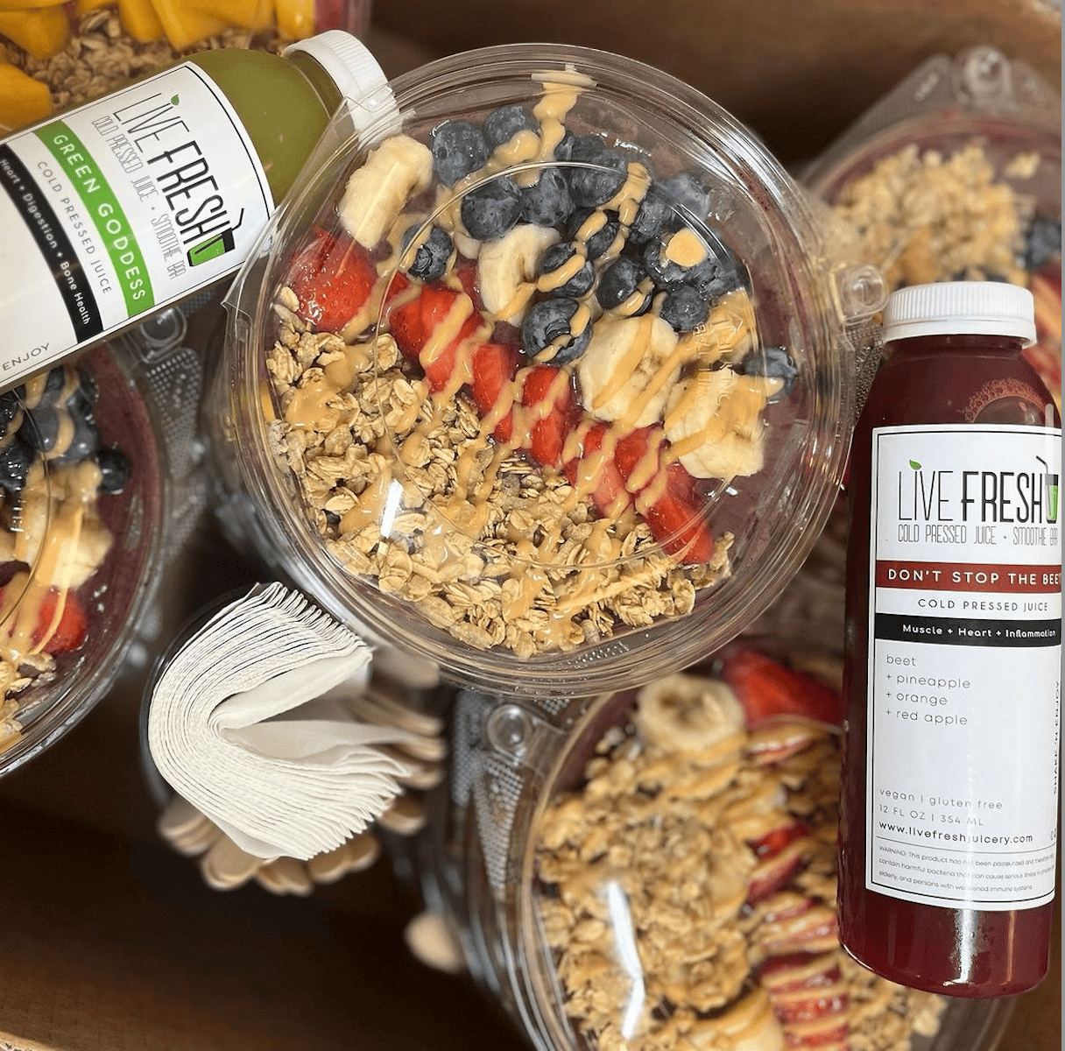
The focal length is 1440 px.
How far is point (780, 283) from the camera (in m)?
0.39
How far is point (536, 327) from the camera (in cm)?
35.0
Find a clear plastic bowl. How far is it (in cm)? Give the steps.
Position in the image: (532, 551)
Endpoints: (324, 603), (771, 157)
Size in pixels = √((771 − 324)² + (603 − 157)²) = 631 px
Actual size ≈ 16.4 cm
Distance from the camera = focal length × actual size ÷ size in pixels = 1440 × 16.4 ÷ 631 = 37.4 cm
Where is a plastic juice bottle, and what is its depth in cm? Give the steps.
Position in the image: (951, 650)
Endpoints: (946, 991), (962, 282)
Size in pixels = √((962 − 946)² + (991 − 282)²) = 709 px
Actual size ≈ 17.3 cm
Distance from the camera = focal length × actual size ÷ size in pixels = 1440 × 17.3 ÷ 709 = 35.1 cm
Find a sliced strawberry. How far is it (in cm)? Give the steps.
Position in the image: (778, 689)
Endpoints: (721, 667), (842, 714)
Size in pixels = √((842 − 721)² + (714 − 667)²) = 130 px
Actual size ≈ 3.8 cm
Distance from the camera = focal length × actual size ÷ size in pixels = 1440 × 3.8 ÷ 130 = 42.1 cm
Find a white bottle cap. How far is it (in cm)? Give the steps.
Position in the image: (961, 311)
Endpoints: (884, 311), (1034, 310)
Size in pixels = √((1034 − 884)² + (311 − 310)²) = 150 px
Actual size ≈ 3.7 cm
Distance from the camera = focal length × actual size ÷ size in pixels = 1440 × 3.7 ÷ 150 = 35.5 cm
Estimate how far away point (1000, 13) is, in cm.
46.0
